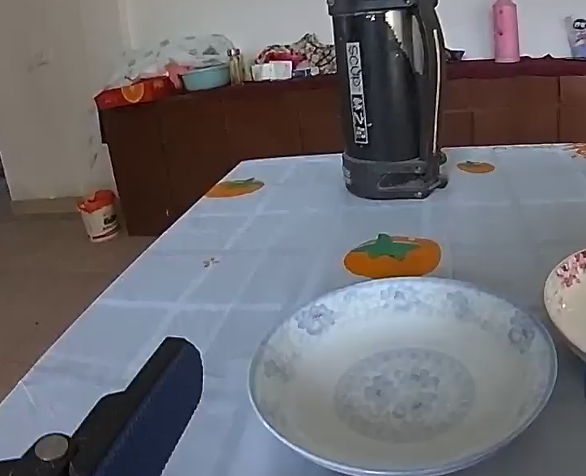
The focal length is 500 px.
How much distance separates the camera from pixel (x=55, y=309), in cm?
218.9 cm from the camera.
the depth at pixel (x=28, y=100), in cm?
I'd estimate 324.9 cm.
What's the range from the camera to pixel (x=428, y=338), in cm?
31.8 cm, roughly.
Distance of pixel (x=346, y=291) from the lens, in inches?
It's 13.7 in away.
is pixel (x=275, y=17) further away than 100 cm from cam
Yes.
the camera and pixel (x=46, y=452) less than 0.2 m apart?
Yes.
